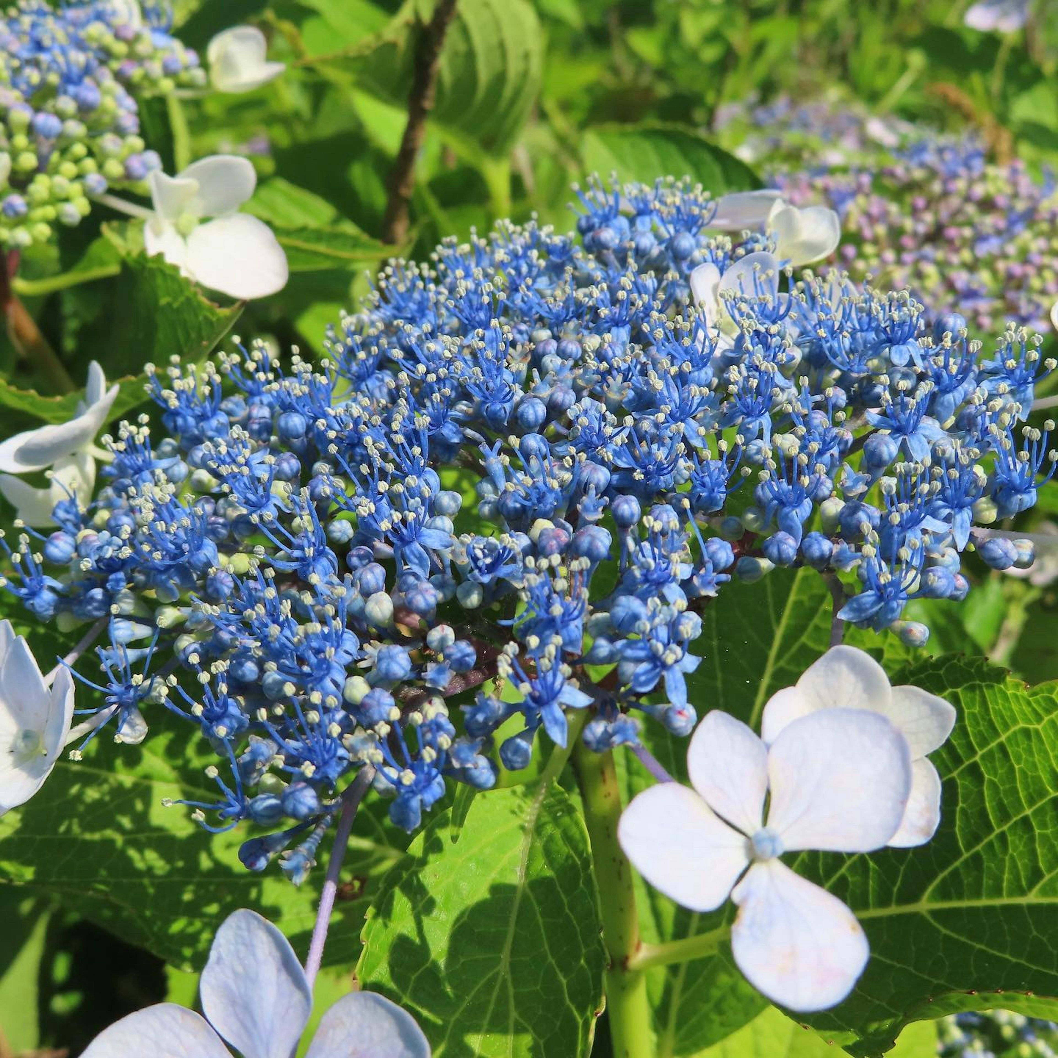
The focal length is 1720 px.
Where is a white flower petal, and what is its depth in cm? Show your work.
Pixel: (796, 939)
Edge pixels: (746, 873), (842, 999)
Span in the image = sqrt((842 - 746)^2 + (999 - 873)^2) = 158 px
Actual span ≈ 1.5 cm
Distance from the camera = focal length * actual span / span in the image = 1720 * 1.5 / 158 = 16.3 cm
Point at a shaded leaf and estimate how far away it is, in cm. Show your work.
Pixel: (663, 157)
Edge pixels: (583, 142), (759, 178)
Span in the image = sqrt((759 - 583)^2 + (178 - 142)^2) = 180 px
Actual span ≈ 3.0 cm
Distance from the camera = focal length * actual span / span in the image = 1720 * 3.0 / 180 = 28.7 cm
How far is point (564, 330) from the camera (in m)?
0.21
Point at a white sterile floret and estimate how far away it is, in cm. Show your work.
Pixel: (749, 842)
Edge pixels: (751, 982), (796, 722)
Span in the image = sqrt((796 - 751)^2 + (982 - 722)^2) = 264 px
Actual span ≈ 2.6 cm
Distance from the camera = focal length * actual span / span in the image = 1720 * 2.6 / 264 = 16.9 cm
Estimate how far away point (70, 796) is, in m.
0.21
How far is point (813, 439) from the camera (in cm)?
18.6
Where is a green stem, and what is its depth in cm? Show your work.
Pixel: (679, 949)
Edge pixels: (629, 964), (730, 934)
Span in the image = sqrt((730 - 629)^2 + (964 - 934)^2) = 105 px
Actual span ≈ 1.2 cm
Distance from the camera = focal length * actual span / span in the image = 1720 * 1.2 / 105 = 19.7 cm
